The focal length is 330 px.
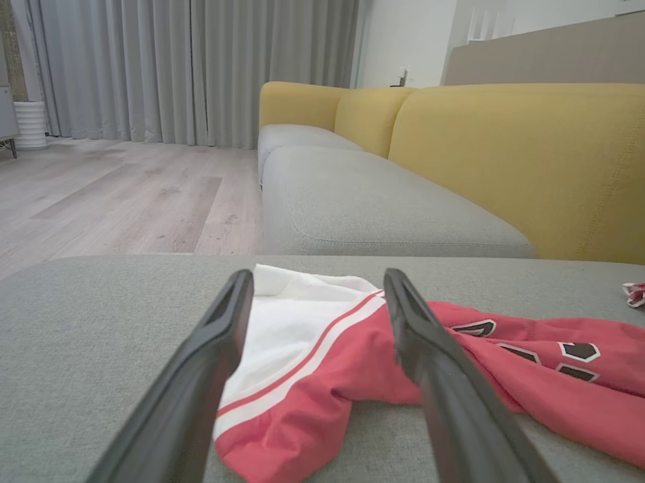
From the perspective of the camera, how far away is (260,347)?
0.746 feet

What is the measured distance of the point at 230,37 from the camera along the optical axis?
3.13 metres

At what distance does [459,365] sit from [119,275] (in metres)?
0.39

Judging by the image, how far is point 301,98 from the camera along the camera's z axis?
8.675ft

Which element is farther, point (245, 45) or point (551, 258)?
point (245, 45)

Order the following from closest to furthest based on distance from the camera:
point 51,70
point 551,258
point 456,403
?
point 456,403
point 551,258
point 51,70

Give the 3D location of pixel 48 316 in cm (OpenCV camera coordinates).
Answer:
(-24.6, 6.7, 28.1)

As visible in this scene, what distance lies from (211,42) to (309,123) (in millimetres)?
1366

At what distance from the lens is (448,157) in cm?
114.9

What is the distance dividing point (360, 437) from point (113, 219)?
5.117ft

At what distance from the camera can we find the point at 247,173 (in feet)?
8.12

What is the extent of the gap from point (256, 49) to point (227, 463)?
3681 millimetres

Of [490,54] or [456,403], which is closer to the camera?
[456,403]

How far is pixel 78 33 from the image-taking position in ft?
9.38

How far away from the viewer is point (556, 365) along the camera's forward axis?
23.5cm

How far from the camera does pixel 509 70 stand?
1306 millimetres

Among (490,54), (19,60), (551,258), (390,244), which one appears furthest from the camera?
(19,60)

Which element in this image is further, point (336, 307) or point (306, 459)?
point (336, 307)

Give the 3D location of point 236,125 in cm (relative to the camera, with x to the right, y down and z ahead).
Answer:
(-89.6, -120.3, 343.5)

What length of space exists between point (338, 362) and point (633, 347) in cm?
24.6

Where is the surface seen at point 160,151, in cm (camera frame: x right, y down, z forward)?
(-143.5, -79.7, 290.7)

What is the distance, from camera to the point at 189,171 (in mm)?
2368

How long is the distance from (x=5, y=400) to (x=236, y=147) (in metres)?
3.57
